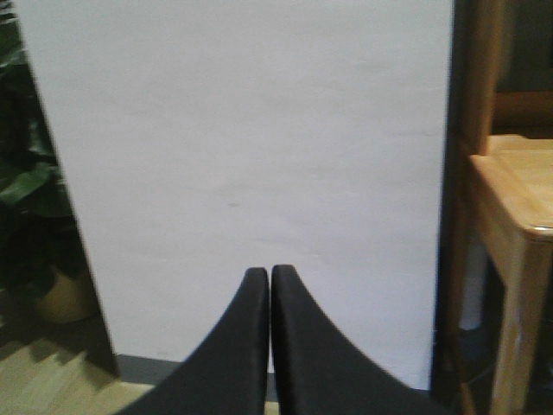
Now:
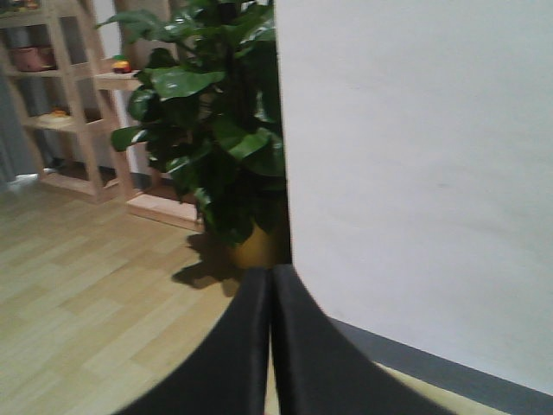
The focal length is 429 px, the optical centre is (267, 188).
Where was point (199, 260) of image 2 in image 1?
[2, 324]
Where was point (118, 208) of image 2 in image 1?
out of view
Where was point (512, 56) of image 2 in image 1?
[268, 74]
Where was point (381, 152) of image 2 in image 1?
[169, 178]
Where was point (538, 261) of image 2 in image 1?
[327, 263]
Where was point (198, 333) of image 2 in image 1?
out of view
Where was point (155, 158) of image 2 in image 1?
out of view
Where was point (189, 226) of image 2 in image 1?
out of view
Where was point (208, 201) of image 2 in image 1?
out of view
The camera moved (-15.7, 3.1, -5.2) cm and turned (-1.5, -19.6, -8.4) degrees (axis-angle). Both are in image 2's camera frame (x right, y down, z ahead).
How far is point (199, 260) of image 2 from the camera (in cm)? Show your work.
In image 1: (2, 324)
Lens distortion: small
Corrected for the turn = (2, 324) rotated by (1.5, 19.6, 8.4) degrees = (162, 270)
Shift in x = 162 − 199 = -37 px
Pixels from centre = 162 − 267 = -105 px
Depth = (focal length × move right − pixels from centre × move ahead) / shift = (429 × (-15.7) − (-105) × (-5.2)) / (-37) = (-6735.3 − 546) / (-37) = -7281.3 / (-37) = 196.8 cm
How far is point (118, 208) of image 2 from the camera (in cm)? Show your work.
In image 1: out of view, so can't triangulate
Depth by eye ≈ 258.4 cm
